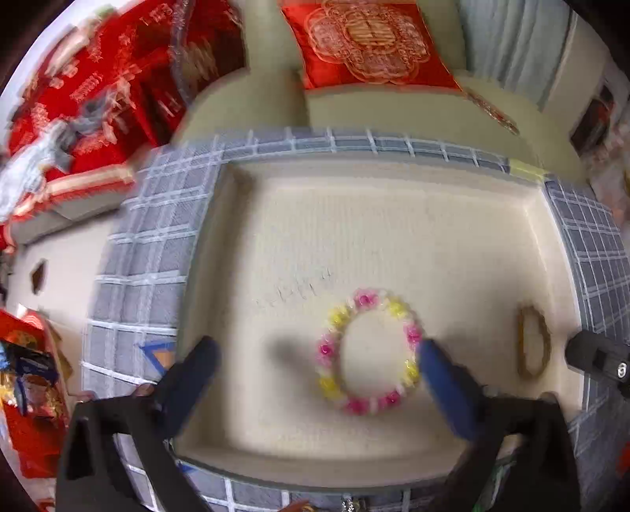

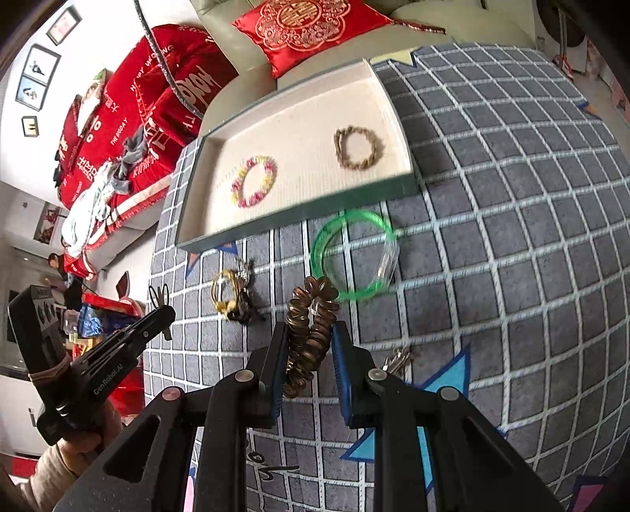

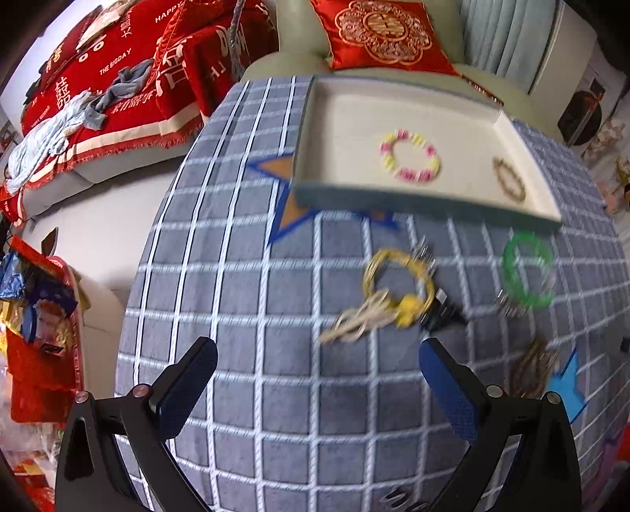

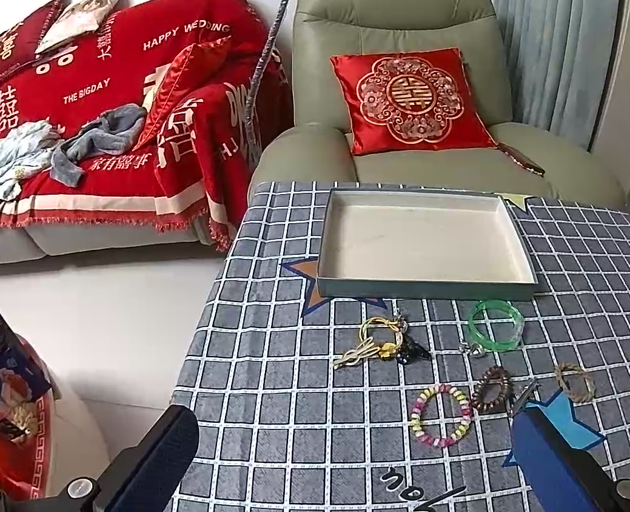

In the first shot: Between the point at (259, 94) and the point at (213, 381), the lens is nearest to the point at (213, 381).
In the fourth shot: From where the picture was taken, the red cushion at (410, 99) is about 982 mm away.
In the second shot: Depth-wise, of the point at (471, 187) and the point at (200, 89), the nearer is the point at (471, 187).
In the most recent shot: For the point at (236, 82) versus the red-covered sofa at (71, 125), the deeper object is the red-covered sofa at (71, 125).
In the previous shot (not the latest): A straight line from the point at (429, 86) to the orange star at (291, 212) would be 275 mm long.
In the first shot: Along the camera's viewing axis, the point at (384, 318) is 144 mm out.
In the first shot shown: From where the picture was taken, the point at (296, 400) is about 128 mm away.
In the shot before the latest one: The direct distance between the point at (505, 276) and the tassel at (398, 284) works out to 109 mm.
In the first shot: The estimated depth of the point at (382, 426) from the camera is 118 mm.
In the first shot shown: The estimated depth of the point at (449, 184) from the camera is 174 mm.
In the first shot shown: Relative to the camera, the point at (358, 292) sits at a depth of 153 mm.
